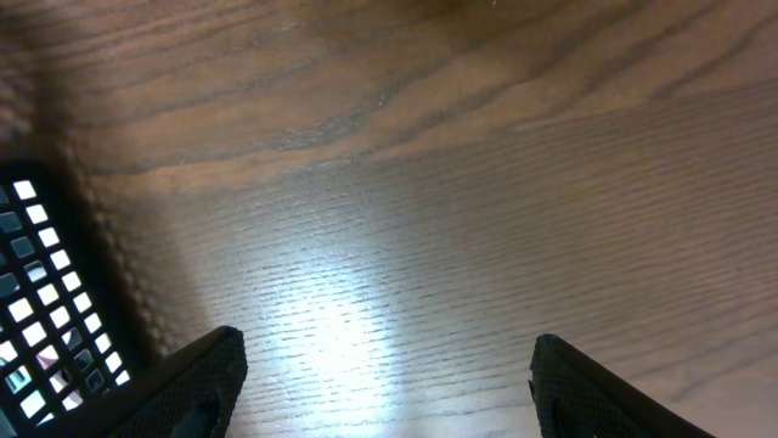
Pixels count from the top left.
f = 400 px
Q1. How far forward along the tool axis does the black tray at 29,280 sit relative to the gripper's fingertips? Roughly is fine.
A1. It's 8 centimeters.

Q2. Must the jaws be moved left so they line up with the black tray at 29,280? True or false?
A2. true

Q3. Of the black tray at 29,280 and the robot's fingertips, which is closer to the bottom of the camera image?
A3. The robot's fingertips are nearer the bottom of the camera image than the black tray at 29,280.

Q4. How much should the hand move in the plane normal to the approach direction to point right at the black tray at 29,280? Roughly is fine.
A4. Shift 16 centimeters left and 3 centimeters down.

